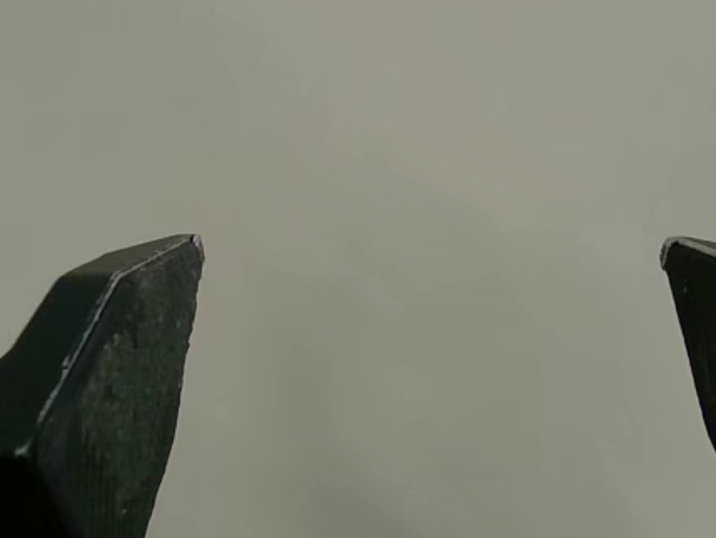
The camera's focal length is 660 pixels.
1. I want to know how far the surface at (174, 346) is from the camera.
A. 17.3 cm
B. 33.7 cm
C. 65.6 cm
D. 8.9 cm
D
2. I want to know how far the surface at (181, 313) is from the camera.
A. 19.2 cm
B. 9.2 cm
B
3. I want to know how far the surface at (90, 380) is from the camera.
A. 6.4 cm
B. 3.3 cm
A
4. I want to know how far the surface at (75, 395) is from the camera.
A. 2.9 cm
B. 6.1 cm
B
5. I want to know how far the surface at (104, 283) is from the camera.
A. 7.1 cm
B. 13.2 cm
A
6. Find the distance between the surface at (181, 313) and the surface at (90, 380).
2.9 cm
